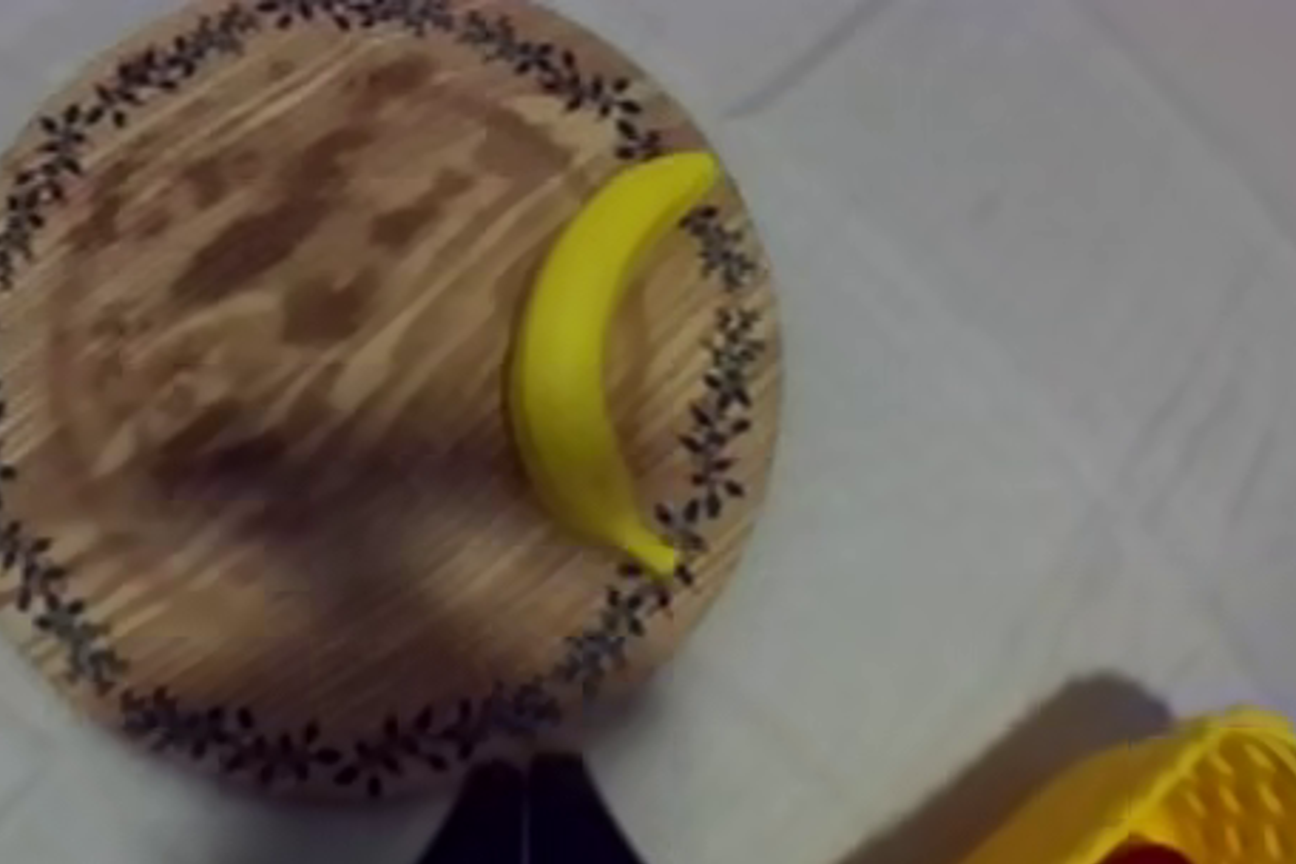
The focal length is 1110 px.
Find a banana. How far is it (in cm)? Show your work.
Location: (561, 410)
Edges: (586, 539), (625, 171)
Size in the image = √((625 - 586)² + (539 - 171)²) = 370 px
Physical size ≈ 12.4 cm
Distance from the camera = focal length · physical size / size in the image = 1110 · 12.4 / 370 = 37.2 cm
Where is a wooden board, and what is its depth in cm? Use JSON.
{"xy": [282, 578], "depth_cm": 36.0}
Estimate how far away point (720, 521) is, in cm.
37.5
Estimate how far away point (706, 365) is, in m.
0.38
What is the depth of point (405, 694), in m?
0.36
